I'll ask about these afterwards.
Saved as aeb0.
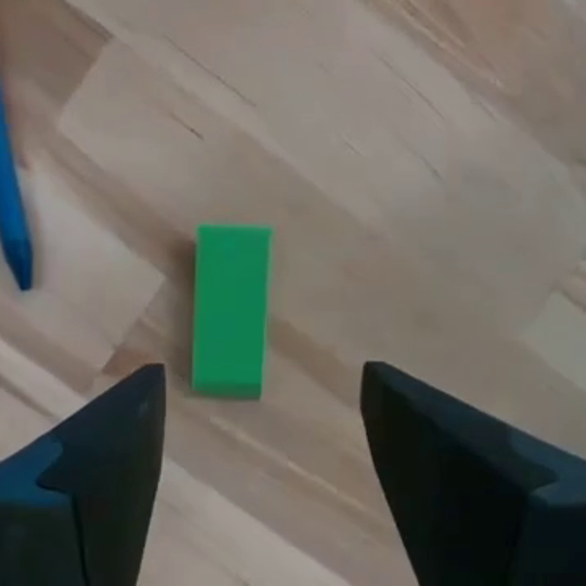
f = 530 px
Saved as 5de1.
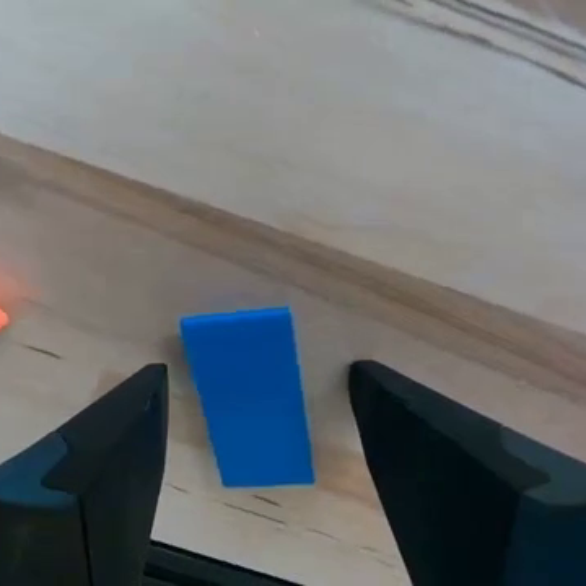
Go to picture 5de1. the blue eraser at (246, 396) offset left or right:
left: 0.2 in
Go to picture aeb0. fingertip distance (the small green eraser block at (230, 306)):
1.5 in
